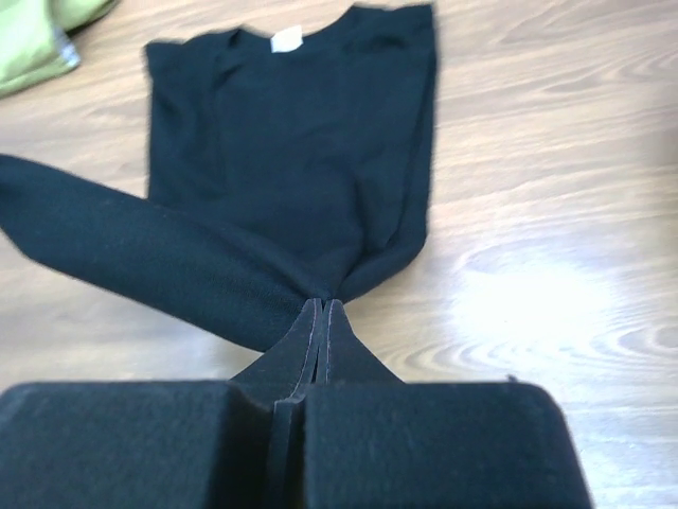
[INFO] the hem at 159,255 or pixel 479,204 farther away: pixel 479,204
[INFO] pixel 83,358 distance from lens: 15 inches
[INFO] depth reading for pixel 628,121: 13 inches
